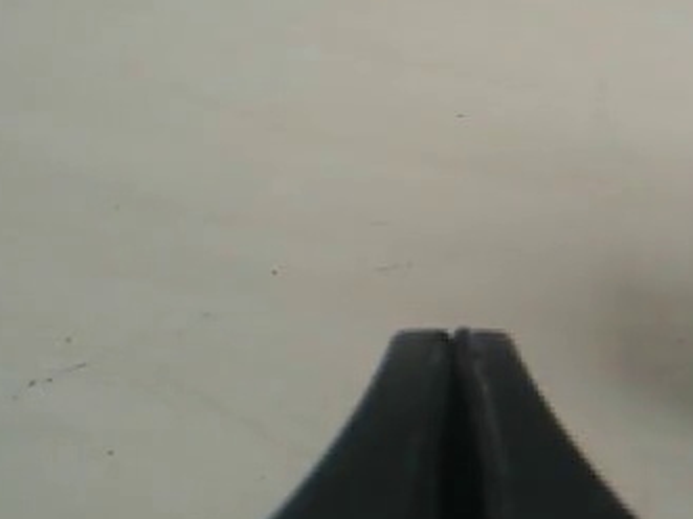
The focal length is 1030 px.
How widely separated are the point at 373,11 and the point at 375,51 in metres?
0.040

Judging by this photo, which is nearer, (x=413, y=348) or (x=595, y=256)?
(x=413, y=348)

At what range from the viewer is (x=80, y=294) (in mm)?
358

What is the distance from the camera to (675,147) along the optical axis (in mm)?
454

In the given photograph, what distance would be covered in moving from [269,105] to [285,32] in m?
0.062

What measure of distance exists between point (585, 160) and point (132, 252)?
0.193 meters

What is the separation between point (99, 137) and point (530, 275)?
0.179 metres

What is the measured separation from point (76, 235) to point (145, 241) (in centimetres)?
2.4

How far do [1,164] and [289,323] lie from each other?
5.22 inches

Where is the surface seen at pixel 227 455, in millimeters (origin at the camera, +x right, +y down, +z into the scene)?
(-34, 56, 316)

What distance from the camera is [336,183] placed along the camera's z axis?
41.3 centimetres

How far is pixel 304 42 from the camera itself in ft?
1.599

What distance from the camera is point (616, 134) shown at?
1.496 ft

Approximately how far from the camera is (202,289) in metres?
0.364

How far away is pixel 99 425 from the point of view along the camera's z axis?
32.0 centimetres

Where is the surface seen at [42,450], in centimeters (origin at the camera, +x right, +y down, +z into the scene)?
(-8.5, 5.3, 31.3)

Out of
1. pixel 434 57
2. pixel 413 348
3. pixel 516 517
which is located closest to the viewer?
pixel 516 517

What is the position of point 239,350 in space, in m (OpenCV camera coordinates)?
(-0.034, 0.029, 0.344)

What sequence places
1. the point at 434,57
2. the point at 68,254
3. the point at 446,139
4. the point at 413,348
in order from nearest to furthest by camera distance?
the point at 413,348
the point at 68,254
the point at 446,139
the point at 434,57

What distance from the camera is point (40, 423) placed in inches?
12.57

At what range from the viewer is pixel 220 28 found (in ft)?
1.601

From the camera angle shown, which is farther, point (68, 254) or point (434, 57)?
point (434, 57)

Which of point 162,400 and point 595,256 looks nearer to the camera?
point 162,400
